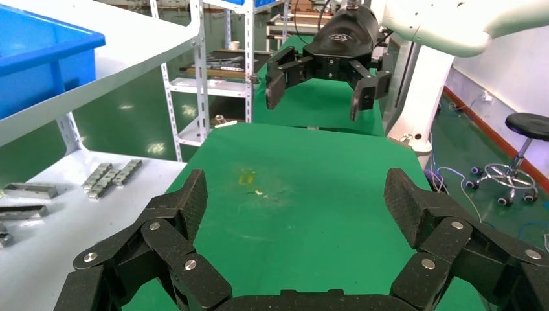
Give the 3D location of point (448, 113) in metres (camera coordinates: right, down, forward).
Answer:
(1.778, -0.464, 2.873)

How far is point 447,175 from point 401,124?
71.7cm

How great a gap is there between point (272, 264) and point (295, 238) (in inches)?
2.67

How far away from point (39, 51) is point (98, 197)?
49.2cm

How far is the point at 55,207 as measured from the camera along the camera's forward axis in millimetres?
650

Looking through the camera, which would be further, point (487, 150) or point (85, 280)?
point (487, 150)

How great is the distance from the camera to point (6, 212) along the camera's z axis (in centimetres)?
60.5

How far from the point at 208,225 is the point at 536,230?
201.4cm

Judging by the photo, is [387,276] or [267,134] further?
[267,134]

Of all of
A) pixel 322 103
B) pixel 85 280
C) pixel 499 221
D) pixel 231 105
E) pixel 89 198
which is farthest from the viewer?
pixel 231 105

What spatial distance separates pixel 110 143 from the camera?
2.109m

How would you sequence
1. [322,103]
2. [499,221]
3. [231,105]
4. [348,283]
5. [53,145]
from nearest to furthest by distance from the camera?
[348,283], [322,103], [499,221], [53,145], [231,105]

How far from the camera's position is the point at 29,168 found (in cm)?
185.2

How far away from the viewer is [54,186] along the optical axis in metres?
0.682

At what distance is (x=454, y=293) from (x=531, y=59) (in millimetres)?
2608

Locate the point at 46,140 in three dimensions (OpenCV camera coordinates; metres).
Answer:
(-1.741, -0.137, 2.128)

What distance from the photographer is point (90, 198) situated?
685 millimetres

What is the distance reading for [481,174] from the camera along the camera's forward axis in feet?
6.659

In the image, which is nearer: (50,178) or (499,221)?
(50,178)

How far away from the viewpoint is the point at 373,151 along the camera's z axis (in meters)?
0.759

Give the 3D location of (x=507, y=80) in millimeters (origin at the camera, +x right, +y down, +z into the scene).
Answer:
(1953, -662, 2341)

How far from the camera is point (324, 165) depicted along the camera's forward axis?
694mm

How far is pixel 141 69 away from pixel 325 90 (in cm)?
91.7
